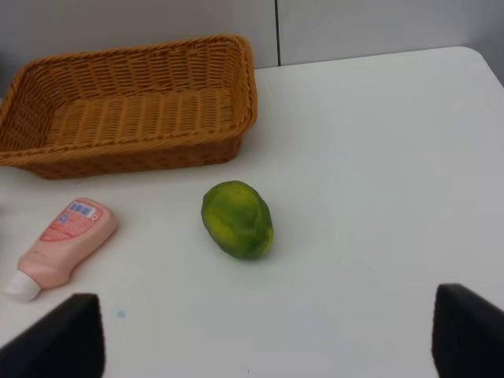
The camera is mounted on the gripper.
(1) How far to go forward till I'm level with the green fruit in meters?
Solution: 0.283 m
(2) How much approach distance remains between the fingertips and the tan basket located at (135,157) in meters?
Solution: 0.397 m
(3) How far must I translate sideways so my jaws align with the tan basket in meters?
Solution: left: 0.129 m
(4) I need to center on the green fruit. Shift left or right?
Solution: left
